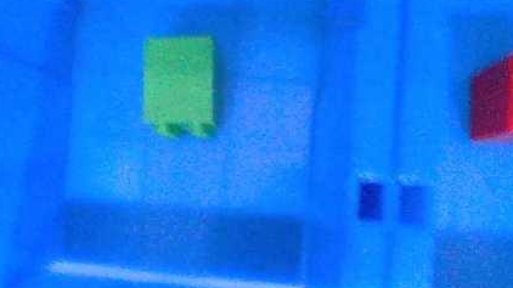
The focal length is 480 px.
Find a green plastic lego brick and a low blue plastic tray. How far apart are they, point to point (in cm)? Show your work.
Green plastic lego brick: pixel (179, 74), depth ≈ 20.9 cm
Low blue plastic tray: pixel (11, 196), depth ≈ 20.0 cm
Gap across the image ≈ 8.8 cm
Depth gap = 20.9 − 20.0 = 0.9 cm
Distance = √(gap across the image² + depth gap²) = √(8.8² + 0.9²) = 8.8 cm
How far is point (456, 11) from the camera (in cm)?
22.5
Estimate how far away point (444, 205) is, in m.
0.224
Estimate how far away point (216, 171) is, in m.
0.238
